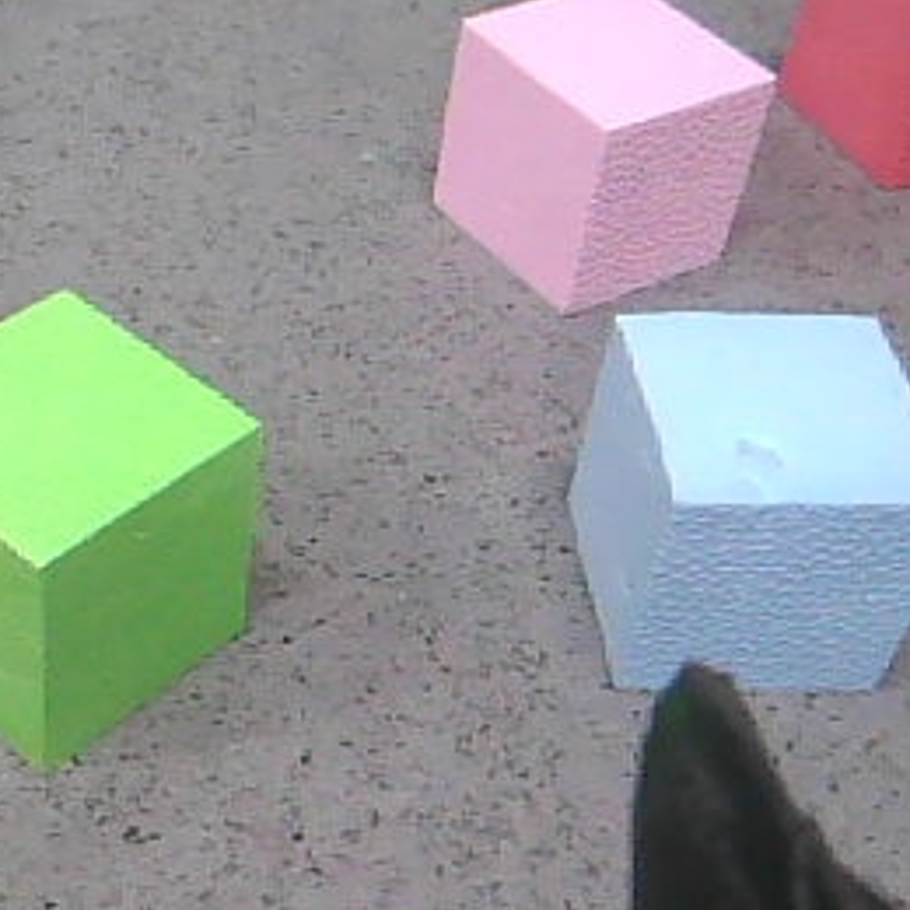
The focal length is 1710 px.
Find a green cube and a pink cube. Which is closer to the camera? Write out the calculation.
Green cube: pixel (57, 495), depth ≈ 32.5 cm
Pink cube: pixel (600, 127), depth ≈ 44.1 cm
Compare the depths: 32.5 < 44.1
Closer: green cube
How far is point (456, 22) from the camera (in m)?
0.599
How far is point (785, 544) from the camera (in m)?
0.352
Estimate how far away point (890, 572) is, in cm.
35.9
